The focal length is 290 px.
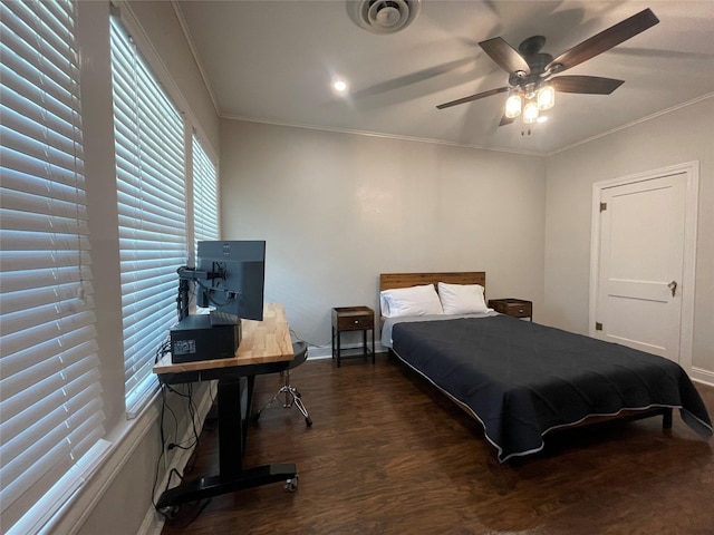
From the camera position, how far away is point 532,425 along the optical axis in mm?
1628

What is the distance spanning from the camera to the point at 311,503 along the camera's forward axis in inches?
58.6

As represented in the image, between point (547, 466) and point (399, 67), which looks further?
point (399, 67)

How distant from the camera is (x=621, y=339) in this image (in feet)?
11.6

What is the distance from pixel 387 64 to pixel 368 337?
295 cm

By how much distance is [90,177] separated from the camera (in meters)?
0.96

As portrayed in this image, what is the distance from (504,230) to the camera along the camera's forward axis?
432 cm

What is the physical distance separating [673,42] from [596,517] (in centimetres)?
310

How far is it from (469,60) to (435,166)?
1.74 meters

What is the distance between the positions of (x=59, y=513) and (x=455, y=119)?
388cm

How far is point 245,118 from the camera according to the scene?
327cm

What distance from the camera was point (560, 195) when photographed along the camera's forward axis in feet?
13.9

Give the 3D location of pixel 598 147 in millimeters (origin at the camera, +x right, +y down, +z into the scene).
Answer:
(3108, -1543, 3723)

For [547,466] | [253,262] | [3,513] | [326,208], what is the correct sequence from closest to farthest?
1. [3,513]
2. [253,262]
3. [547,466]
4. [326,208]

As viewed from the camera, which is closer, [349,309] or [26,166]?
[26,166]

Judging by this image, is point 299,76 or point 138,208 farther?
point 299,76

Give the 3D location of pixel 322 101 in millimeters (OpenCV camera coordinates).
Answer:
(-341, -1659, 2896)

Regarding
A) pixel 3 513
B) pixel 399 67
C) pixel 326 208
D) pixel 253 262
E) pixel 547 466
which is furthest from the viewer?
pixel 326 208

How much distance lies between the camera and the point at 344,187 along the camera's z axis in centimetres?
363

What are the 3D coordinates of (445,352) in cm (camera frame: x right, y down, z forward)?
(71, 68, 232)

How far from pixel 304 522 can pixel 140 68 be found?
89.8 inches

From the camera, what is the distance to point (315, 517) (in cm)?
141

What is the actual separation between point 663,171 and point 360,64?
3.42m
